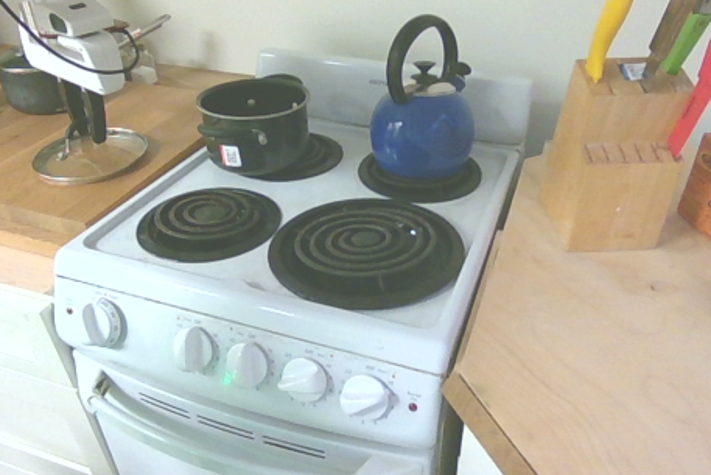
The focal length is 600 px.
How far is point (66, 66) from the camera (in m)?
0.832
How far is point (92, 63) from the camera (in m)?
0.780
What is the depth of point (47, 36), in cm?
80.4
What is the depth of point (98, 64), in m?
0.786
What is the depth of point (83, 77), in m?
0.816
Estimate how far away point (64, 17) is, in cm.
75.9
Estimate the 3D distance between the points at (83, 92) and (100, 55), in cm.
9.1
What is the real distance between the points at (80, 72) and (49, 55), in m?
0.076
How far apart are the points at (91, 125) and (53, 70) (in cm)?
8.8
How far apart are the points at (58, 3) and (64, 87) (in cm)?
14.2
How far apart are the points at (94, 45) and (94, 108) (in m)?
0.115
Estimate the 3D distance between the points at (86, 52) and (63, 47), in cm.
7.4
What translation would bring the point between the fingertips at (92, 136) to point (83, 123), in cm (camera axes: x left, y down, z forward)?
1.5, -1.9, 0.2
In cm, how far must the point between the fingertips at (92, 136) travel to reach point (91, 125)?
4.2
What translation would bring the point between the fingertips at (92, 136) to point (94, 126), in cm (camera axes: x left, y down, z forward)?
-1.9, -0.7, -3.7
